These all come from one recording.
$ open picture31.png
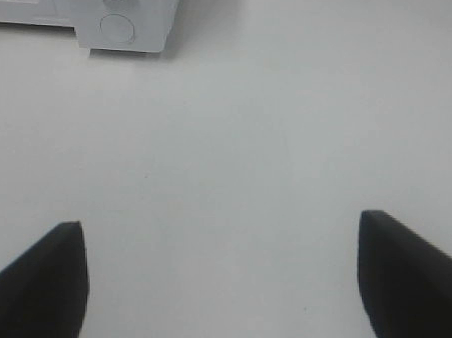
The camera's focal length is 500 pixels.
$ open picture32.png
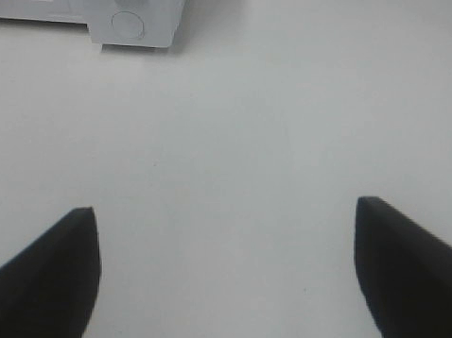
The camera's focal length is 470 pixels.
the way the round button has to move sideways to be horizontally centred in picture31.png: right.
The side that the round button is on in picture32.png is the left.
